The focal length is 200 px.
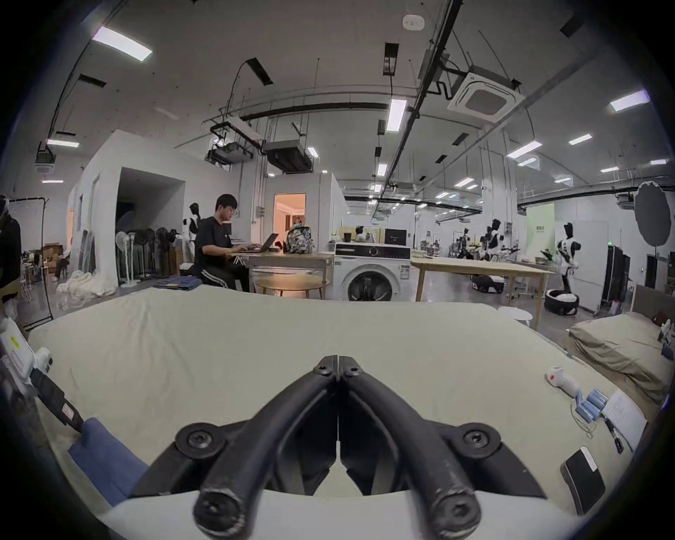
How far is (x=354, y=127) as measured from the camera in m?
6.265

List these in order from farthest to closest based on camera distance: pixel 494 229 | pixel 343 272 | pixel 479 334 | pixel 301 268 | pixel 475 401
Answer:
pixel 494 229
pixel 301 268
pixel 343 272
pixel 479 334
pixel 475 401

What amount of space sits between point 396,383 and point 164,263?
17.393 ft

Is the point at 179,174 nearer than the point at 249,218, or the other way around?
the point at 179,174

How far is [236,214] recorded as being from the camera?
584.1 cm

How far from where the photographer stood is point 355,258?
1.496m

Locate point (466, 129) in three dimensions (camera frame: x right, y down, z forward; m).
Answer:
(4.652, -5.040, 5.022)

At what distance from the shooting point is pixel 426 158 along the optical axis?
311.30 inches

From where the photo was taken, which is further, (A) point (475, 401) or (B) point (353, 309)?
(B) point (353, 309)

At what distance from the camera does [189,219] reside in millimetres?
3059

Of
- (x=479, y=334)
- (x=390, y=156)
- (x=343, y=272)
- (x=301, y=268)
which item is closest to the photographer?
(x=479, y=334)

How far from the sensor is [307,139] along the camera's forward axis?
23.161 feet

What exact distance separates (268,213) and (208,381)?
22.799ft

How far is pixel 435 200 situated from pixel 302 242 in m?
7.901

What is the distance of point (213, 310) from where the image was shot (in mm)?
735

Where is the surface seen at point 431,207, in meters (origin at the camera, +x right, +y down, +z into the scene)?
(3.977, -2.635, 7.597)

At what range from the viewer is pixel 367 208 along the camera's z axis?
8311 millimetres

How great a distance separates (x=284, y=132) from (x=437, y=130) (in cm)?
573.4

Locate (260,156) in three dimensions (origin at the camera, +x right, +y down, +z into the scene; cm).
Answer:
(-258.4, -381.9, 573.1)

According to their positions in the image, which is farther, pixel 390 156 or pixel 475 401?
pixel 390 156

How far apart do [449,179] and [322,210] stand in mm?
5750

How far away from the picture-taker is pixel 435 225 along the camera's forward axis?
24.950 ft

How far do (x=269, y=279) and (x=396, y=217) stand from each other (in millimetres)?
7230
